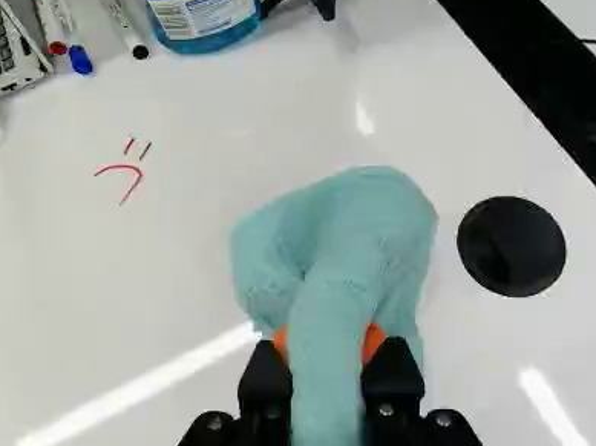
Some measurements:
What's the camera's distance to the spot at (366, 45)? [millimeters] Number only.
397
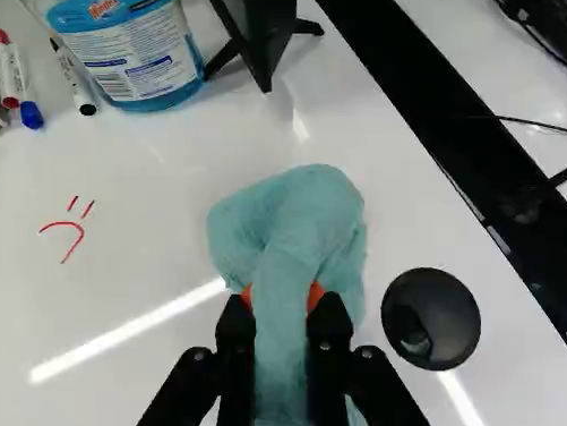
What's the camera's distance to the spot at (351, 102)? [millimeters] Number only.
318
